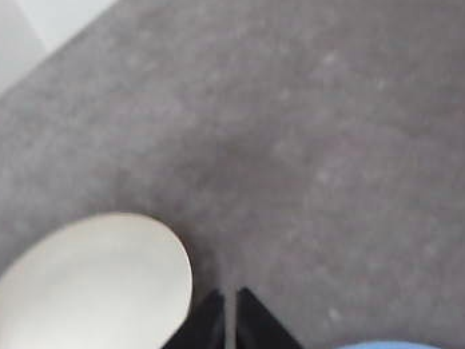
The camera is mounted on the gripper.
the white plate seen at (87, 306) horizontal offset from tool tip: Left 12.2 cm
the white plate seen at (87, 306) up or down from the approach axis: Down
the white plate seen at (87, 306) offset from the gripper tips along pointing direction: 34.3 cm
